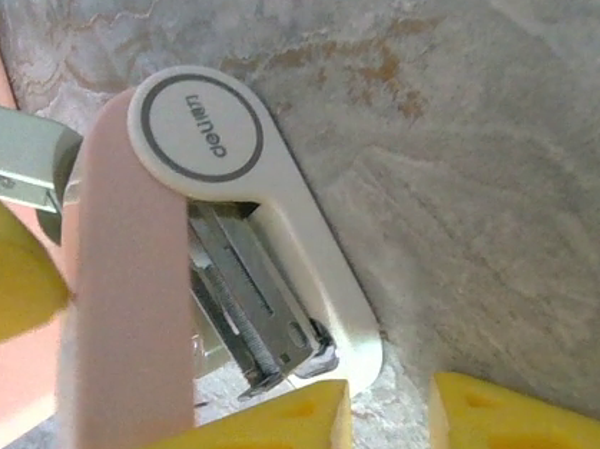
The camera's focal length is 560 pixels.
left-right and up-down from the gripper's centerline to the pink cover seen at x=126, y=305: left: 39 mm, up: 22 mm
